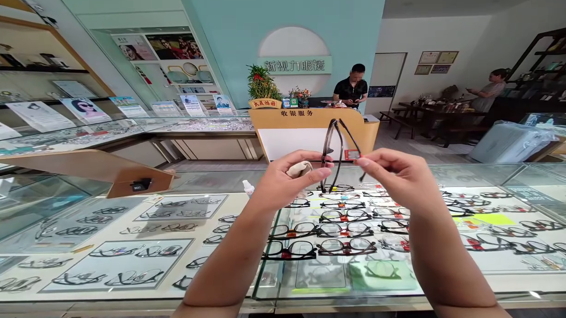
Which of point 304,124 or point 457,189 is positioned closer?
point 457,189

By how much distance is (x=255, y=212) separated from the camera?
0.705ft

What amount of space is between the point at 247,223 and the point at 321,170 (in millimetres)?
143

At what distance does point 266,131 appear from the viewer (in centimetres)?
173.2

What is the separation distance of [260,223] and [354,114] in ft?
5.233

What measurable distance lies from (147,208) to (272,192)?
3.433 ft

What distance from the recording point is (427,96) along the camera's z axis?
2441mm

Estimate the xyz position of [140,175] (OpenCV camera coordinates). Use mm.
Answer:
(-577, 90, 797)

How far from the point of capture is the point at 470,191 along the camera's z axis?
567 mm

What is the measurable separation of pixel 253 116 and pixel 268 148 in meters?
0.495

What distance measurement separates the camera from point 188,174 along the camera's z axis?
1.194 m

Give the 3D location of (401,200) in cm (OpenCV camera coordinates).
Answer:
(14.8, 7.0, 15.5)

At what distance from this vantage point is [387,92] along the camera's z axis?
336.5 centimetres

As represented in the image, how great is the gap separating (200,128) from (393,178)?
2491 millimetres

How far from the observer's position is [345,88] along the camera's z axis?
6.009 feet

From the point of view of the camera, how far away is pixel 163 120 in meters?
2.903

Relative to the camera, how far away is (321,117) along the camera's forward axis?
58.44 inches

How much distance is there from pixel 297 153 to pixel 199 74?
3.256 m

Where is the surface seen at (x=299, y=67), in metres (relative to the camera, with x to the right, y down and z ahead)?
(0.258, -1.883, 2.237)
